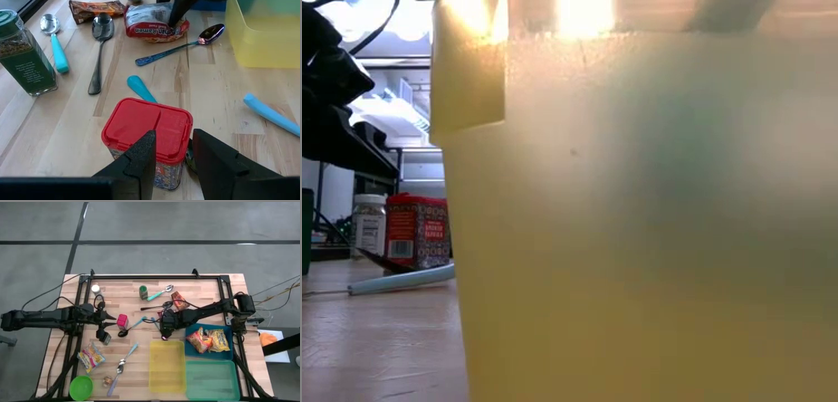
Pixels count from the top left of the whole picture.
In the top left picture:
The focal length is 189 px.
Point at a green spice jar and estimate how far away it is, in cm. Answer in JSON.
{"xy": [20, 56], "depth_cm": 22.8}
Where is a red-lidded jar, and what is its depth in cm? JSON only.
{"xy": [136, 121], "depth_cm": 14.7}
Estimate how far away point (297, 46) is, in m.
0.256
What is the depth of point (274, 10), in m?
0.394
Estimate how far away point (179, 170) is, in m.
0.153
